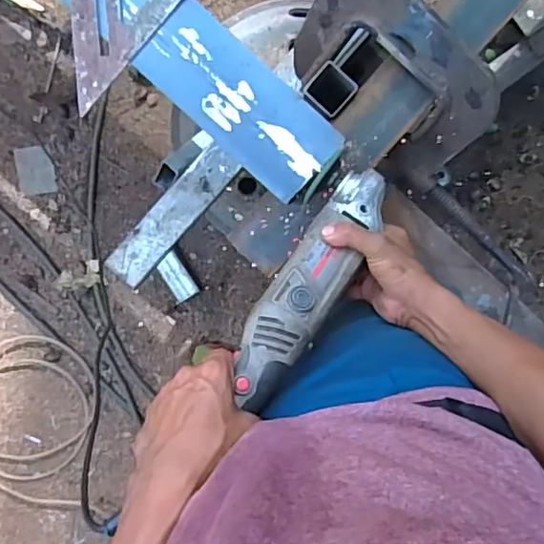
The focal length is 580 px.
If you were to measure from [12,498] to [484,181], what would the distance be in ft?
4.449

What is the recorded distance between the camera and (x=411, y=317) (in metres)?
0.551

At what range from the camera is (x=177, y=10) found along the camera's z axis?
60.9cm

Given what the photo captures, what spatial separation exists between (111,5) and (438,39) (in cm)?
36.3

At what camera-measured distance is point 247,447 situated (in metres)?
0.406

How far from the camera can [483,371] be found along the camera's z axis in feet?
1.550

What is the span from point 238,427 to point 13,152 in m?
1.116

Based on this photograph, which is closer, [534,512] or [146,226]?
[534,512]

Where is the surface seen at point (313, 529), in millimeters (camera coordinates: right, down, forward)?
(22, 130, 307)

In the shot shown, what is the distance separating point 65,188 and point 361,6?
919mm

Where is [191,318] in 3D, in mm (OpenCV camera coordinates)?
(-185, 105, 1388)

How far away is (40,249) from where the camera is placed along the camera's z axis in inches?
54.19

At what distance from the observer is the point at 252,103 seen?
24.31 inches

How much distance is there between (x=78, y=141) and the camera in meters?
1.346

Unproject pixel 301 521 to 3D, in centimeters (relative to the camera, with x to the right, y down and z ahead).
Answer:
(1.6, 12.8, 31.3)

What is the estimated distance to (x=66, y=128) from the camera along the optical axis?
134.5 centimetres

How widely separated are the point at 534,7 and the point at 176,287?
3.248 ft

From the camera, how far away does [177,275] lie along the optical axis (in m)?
1.361

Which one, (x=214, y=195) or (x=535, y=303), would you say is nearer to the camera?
(x=214, y=195)

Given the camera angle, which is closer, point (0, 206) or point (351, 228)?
point (351, 228)

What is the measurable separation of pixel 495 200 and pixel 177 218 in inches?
30.91

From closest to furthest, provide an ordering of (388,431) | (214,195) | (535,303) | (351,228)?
(388,431) < (351,228) < (214,195) < (535,303)

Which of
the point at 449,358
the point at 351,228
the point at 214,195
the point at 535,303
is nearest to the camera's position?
the point at 449,358
